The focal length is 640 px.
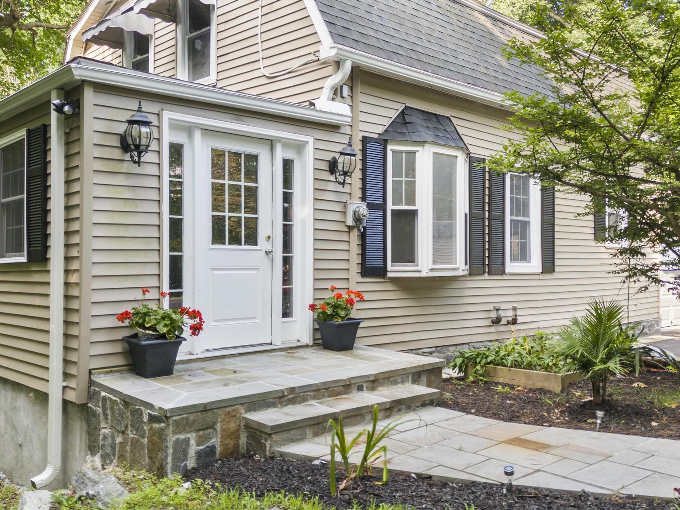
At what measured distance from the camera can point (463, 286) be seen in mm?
7730

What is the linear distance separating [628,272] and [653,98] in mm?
2491

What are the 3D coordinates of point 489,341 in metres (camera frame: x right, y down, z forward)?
(1.91, 1.11, 8.16)

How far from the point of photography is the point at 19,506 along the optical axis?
4.00 meters

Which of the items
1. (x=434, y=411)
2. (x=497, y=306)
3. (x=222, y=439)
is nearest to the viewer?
(x=222, y=439)

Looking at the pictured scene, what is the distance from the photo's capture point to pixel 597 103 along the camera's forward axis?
5526mm

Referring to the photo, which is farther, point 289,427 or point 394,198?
point 394,198

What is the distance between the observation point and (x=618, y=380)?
6.22 metres

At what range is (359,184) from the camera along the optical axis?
657cm

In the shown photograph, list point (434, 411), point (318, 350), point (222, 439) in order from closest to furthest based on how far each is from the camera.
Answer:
point (222, 439)
point (434, 411)
point (318, 350)

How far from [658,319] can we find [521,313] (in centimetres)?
410

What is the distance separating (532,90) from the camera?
903 cm

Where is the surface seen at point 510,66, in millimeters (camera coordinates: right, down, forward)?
(2423, -2682, 9102)

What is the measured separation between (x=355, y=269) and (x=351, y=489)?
11.0 ft

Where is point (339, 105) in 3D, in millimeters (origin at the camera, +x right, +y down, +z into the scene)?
(-2, -1484, 6348)

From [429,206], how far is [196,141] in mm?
2763

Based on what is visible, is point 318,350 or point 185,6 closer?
point 318,350

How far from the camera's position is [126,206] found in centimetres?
480

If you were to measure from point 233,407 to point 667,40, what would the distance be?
4.35 metres

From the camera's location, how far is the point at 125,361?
4.80 meters

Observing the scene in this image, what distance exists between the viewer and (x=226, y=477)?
12.3 feet

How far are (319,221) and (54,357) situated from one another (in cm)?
264
